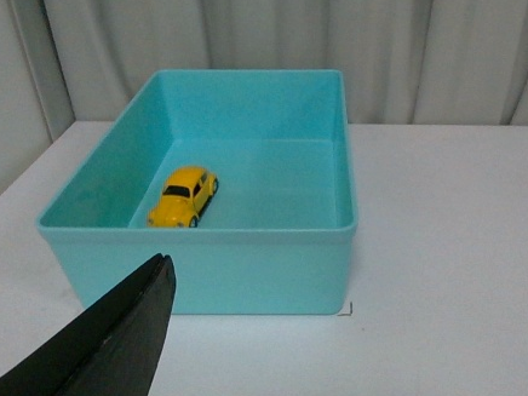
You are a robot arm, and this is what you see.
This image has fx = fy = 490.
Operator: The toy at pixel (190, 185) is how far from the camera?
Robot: About 48.9 centimeters.
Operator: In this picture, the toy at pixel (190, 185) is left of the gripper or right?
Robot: Left.
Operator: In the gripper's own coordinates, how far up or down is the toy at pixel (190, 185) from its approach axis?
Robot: 20.1 centimeters down.
